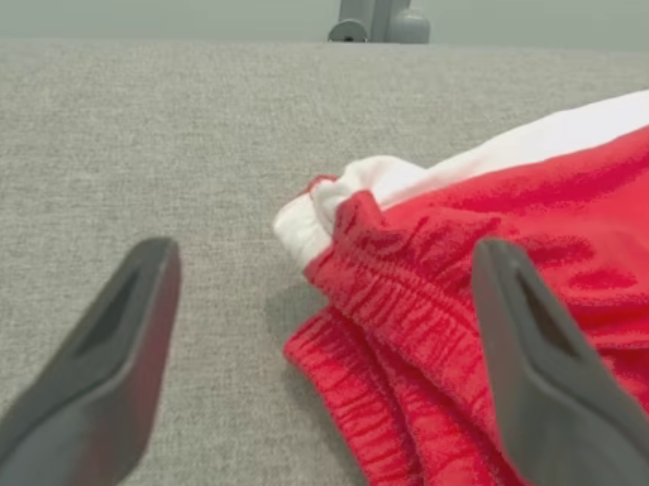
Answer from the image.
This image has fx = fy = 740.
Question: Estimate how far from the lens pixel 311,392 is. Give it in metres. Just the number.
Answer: 0.18

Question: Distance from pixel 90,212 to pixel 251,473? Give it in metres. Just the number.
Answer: 0.10

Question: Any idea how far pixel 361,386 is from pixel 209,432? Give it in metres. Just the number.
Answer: 0.04

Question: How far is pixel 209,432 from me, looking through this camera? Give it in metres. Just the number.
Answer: 0.17

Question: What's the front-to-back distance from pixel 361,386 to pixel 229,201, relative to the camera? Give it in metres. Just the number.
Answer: 0.06

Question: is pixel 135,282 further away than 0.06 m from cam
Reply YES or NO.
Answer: YES.

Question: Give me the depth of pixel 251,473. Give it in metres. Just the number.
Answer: 0.17

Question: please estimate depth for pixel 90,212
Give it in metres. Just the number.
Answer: 0.22

